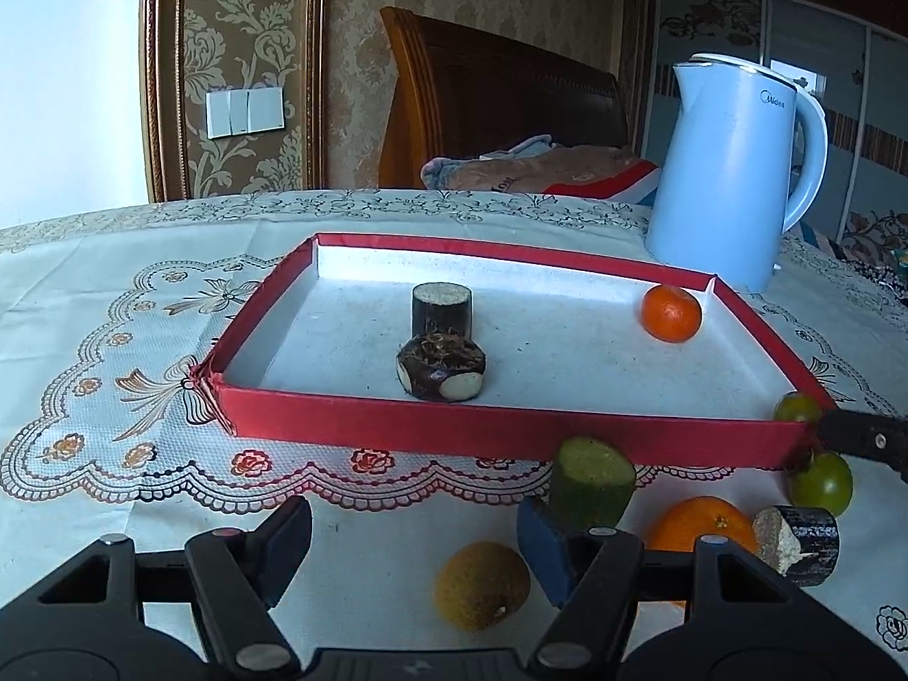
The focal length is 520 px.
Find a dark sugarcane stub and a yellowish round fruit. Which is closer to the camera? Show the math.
Dark sugarcane stub: at (441, 308), depth: about 26.9 cm
Yellowish round fruit: at (481, 586), depth: about 14.7 cm
Depths: 14.7 < 26.9
Answer: yellowish round fruit
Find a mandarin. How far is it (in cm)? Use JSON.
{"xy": [671, 313], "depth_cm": 30.7}
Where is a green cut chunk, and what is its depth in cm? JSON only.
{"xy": [592, 483], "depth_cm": 17.6}
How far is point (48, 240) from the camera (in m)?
0.471
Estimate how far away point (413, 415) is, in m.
0.205
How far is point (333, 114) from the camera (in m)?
1.082
